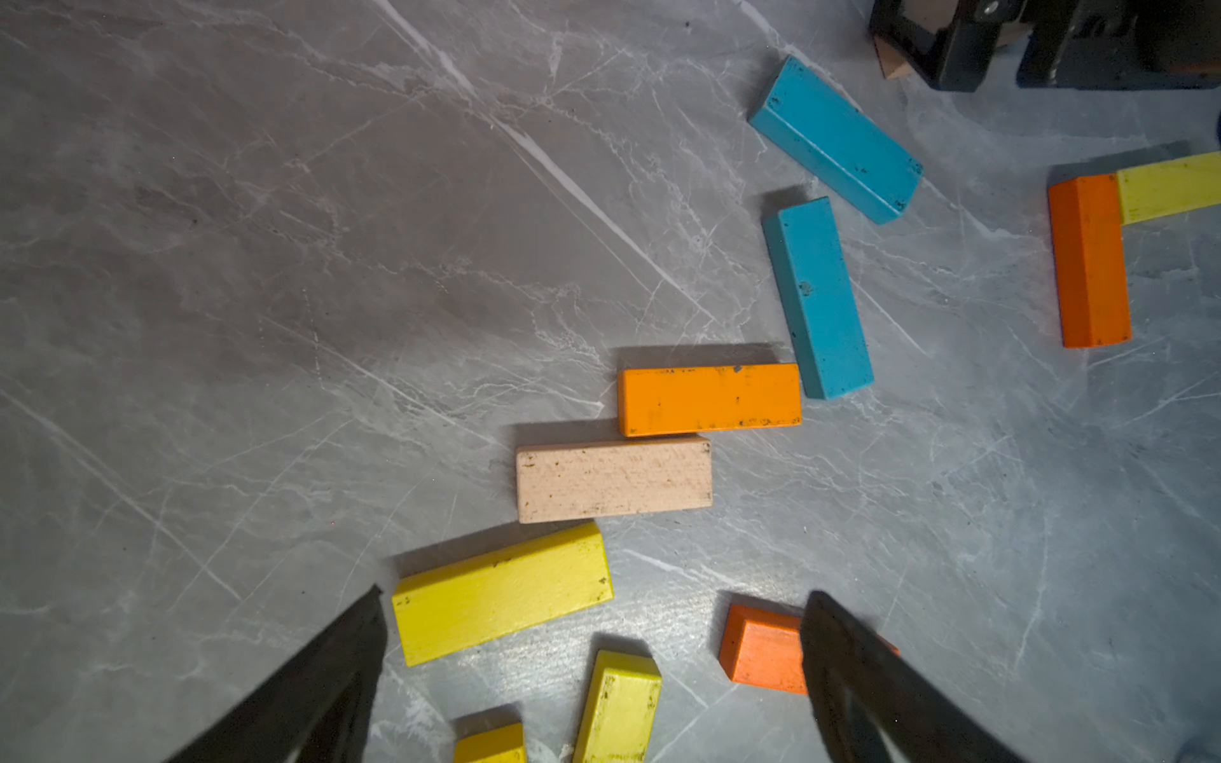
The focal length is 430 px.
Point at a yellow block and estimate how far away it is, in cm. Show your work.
Location: (500, 590)
Endpoints: (397, 625), (606, 561)
Span in the image = √((606 − 397)² + (625 − 561)²) = 219 px
Physical span ≈ 8.7 cm
Distance = focal length × physical span ÷ span in the image = 430 × 8.7 ÷ 219 = 17.1 cm
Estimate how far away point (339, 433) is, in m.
0.181
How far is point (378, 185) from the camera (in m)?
0.184
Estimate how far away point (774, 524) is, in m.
0.217
